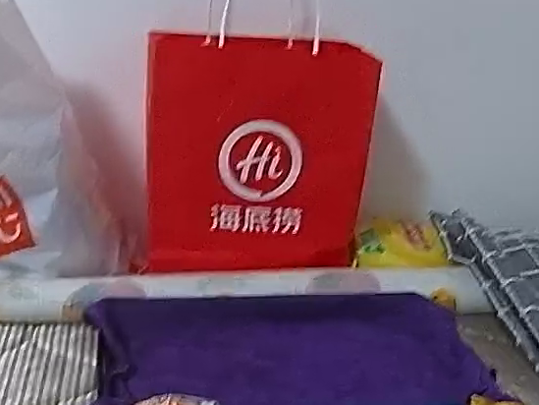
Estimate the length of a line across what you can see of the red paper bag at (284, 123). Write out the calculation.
True size ≈ 22.9 cm
Edge pixels: (146, 123), (373, 123)
Size in the image = 373 - 146 = 227 px
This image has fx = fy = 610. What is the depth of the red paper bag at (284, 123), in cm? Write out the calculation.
Depth = focal length * true size / size in the image = 610 * 22.9 / 227 = 61.5 cm
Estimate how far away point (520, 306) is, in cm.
58.7
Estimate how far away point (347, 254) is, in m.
0.673
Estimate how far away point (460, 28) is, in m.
0.669
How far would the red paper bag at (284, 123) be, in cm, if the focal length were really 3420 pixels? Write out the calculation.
Depth = focal length * true size / size in the image = 3420 * 22.9 / 227 = 345.0 cm
